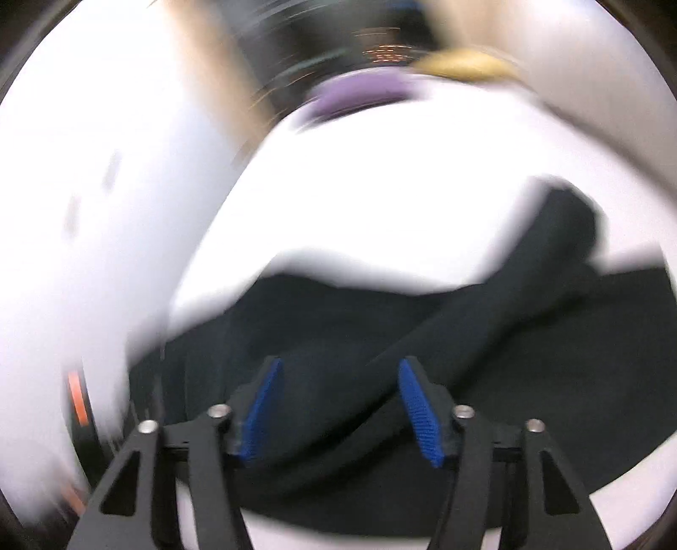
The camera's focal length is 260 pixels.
Q: Judge whether point [160, 298] lies more than 90 centimetres away from the camera. Yes or no?
A: Yes.
Q: How distant is point [448, 174] from the dark cloth at [381, 338]? Roughly is fine. Spell it out.
A: Twenty-five centimetres.
Q: distance camera the dark cloth at [381, 338]
Roughly is fine. Spell it out.
A: Eighteen centimetres.
